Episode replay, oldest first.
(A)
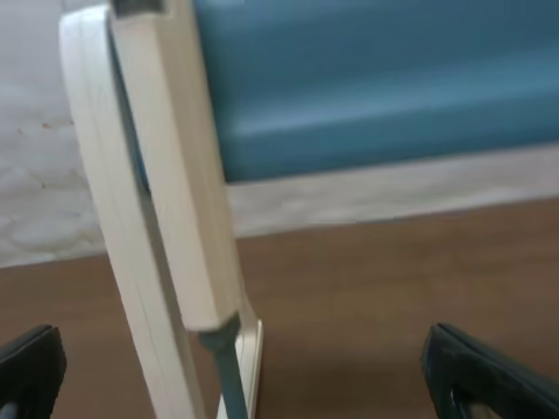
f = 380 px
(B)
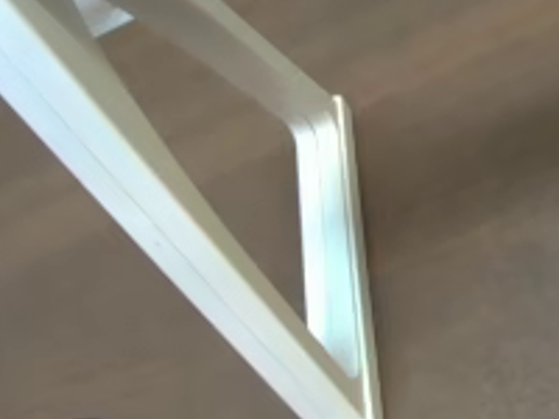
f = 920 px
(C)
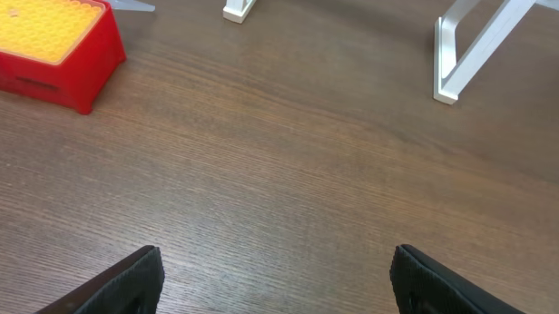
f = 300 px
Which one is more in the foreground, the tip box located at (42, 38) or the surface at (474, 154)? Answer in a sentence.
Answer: The closer one is the tip box located at (42, 38).
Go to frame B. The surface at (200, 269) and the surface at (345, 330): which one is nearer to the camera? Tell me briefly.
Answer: The surface at (200, 269), I think.
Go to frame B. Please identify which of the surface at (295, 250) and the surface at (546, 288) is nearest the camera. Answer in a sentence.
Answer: The surface at (546, 288) sits closer.
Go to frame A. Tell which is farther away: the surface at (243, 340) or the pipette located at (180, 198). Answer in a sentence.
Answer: I think the surface at (243, 340).
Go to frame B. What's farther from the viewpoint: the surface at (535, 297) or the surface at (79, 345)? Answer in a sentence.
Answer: My answer is the surface at (79, 345).
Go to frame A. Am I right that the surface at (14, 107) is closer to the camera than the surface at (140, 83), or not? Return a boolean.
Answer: false
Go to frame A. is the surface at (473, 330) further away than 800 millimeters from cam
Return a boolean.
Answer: false
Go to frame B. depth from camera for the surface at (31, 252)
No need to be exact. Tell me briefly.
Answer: Looks like 519 millimeters.
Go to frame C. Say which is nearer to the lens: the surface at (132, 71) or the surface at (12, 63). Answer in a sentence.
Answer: The surface at (12, 63) is closer to the camera.
